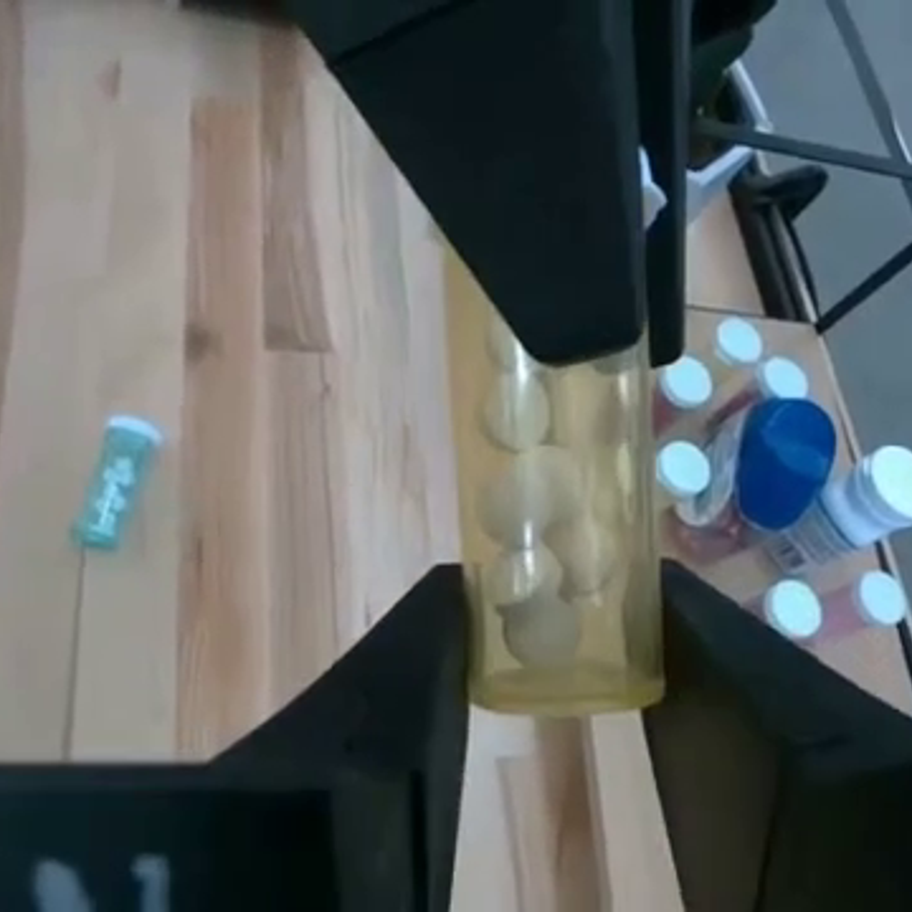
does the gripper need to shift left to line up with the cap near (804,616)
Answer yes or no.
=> no
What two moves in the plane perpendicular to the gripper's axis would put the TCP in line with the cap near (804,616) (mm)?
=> 145 millimeters right; 144 millimeters down
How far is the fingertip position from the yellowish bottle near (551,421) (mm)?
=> 26 millimeters
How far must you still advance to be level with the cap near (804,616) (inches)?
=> 9.1 inches
